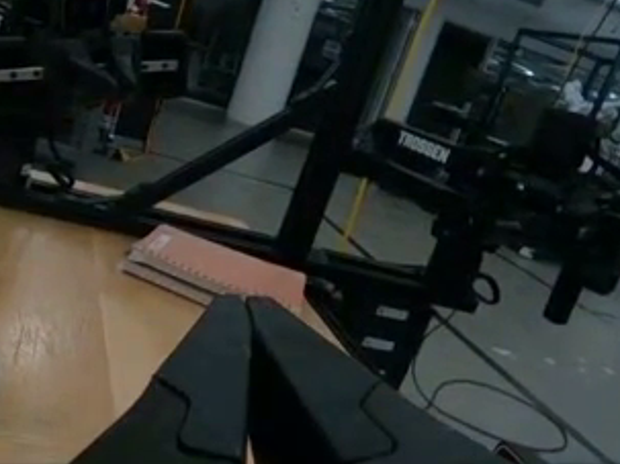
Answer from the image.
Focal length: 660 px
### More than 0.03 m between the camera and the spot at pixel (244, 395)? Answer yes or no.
Yes.

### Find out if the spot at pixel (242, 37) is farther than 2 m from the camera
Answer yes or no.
Yes.

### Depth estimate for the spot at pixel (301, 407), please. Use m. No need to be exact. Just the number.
0.07

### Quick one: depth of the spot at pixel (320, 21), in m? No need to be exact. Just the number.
4.11

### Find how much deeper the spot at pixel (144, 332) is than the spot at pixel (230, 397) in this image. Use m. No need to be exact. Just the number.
0.37

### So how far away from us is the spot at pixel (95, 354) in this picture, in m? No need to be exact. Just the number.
0.39

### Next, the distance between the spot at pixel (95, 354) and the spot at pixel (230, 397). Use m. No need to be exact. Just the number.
0.35

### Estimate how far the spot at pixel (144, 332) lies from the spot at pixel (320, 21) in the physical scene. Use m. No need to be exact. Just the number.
3.92

